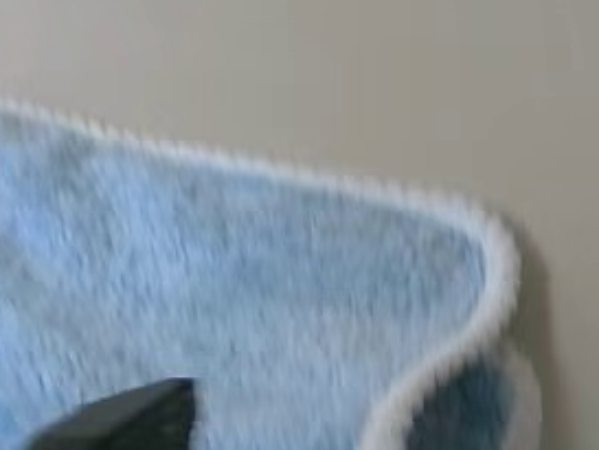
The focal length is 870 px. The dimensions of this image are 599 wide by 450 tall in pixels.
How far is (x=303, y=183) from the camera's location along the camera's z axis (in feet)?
0.728

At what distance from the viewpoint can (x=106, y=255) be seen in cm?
22.3

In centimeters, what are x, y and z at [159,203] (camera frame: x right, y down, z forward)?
(-3.5, -0.5, 22.7)

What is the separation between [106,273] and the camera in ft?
0.720

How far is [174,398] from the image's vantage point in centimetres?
9.5

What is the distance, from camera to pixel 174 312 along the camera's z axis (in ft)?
0.674

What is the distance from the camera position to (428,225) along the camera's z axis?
0.664ft

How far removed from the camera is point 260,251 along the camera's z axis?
8.23 inches

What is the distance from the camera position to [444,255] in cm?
19.5

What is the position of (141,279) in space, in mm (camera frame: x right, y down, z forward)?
(-38, 14, 215)

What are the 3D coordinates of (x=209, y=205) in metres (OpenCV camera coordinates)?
(-0.022, -0.004, 0.222)

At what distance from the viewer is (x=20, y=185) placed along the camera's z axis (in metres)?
0.247
